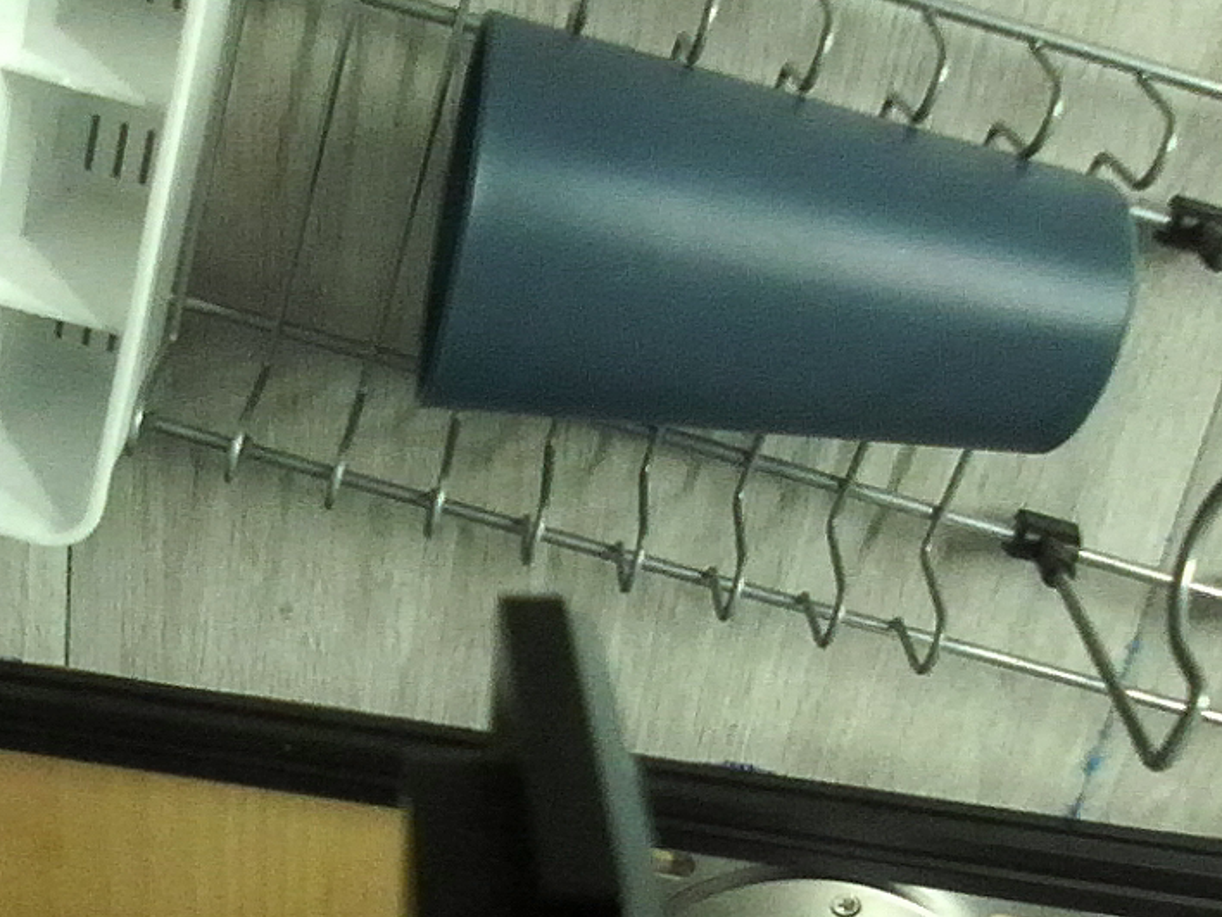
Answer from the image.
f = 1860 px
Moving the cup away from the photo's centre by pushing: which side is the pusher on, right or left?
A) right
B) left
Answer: B
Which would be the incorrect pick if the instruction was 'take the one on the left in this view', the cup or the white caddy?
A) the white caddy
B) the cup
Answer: B
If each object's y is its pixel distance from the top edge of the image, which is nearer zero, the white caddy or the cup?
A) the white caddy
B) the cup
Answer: A
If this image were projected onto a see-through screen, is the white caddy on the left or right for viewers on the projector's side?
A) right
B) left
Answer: B
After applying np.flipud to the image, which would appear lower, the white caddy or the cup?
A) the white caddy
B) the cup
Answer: A
